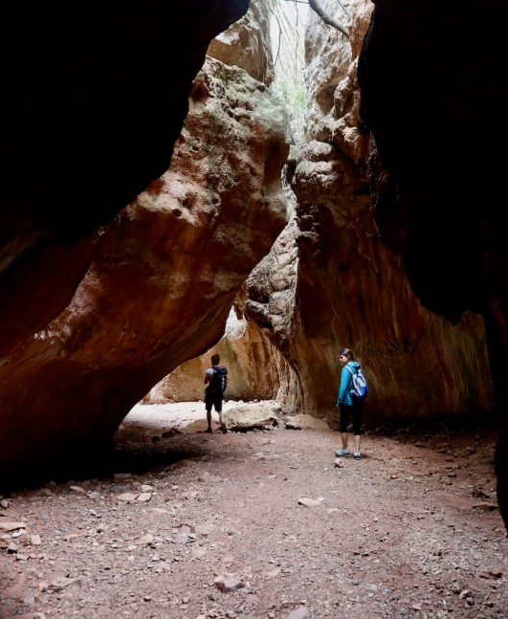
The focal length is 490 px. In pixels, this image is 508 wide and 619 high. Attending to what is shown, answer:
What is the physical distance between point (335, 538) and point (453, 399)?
5.69 meters

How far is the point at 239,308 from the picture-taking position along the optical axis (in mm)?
18348

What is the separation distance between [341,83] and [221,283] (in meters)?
5.28

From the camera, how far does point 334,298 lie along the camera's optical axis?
11925mm

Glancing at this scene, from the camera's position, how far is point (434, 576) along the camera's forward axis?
3629 millimetres

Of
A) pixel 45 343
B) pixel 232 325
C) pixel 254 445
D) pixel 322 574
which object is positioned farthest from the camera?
pixel 232 325

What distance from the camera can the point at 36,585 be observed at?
11.6 feet

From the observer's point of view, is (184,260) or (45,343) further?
(184,260)

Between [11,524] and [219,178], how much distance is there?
4712 mm

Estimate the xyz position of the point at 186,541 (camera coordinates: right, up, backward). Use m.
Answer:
(-0.61, -2.08, -4.36)

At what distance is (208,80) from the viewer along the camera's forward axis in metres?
6.76

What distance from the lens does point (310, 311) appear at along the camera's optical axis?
41.5 feet

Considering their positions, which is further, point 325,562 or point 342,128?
point 342,128

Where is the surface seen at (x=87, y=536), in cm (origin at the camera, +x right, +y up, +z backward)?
(-152, -207, -446)

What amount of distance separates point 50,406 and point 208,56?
5.39 m

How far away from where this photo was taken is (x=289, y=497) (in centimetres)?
553

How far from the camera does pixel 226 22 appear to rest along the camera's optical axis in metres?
2.98

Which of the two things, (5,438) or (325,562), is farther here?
(5,438)

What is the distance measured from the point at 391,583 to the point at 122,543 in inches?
90.8

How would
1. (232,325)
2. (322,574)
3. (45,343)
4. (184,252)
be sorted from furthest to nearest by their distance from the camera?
(232,325)
(184,252)
(45,343)
(322,574)

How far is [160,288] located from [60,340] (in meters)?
1.39

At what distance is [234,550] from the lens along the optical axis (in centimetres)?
414

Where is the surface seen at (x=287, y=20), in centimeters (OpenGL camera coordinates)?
(61, 527, -893)
